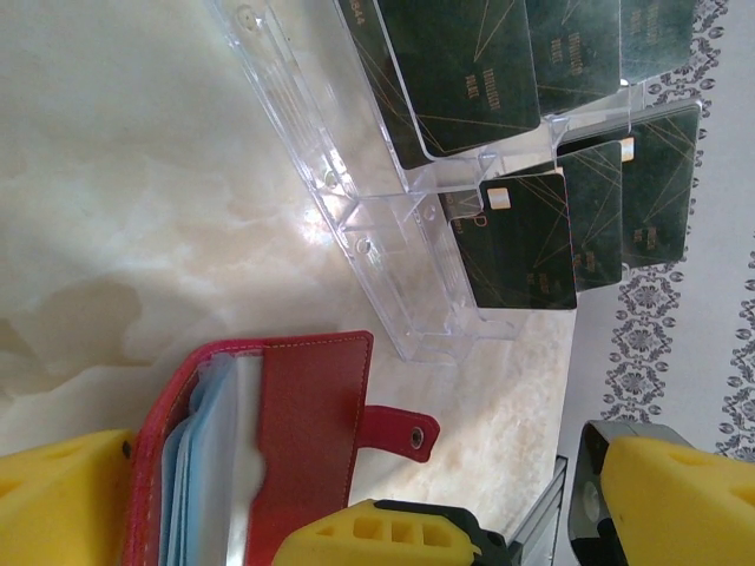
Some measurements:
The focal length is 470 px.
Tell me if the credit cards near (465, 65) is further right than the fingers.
yep
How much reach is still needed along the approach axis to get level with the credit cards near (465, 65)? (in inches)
Estimated 4.1 in.
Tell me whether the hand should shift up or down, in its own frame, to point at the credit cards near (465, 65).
It's up in the gripper's frame.
